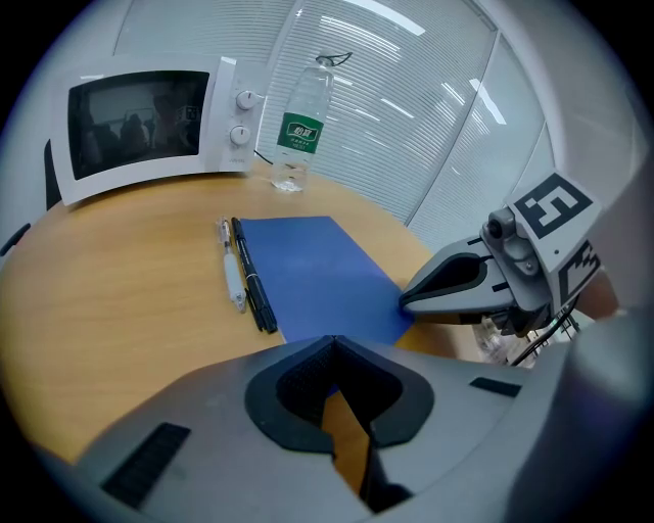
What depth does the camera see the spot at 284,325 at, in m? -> 0.11
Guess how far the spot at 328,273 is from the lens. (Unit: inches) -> 7
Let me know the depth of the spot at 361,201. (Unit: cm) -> 46
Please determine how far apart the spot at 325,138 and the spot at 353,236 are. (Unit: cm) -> 69
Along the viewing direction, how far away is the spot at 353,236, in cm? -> 25
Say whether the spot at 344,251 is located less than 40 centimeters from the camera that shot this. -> yes
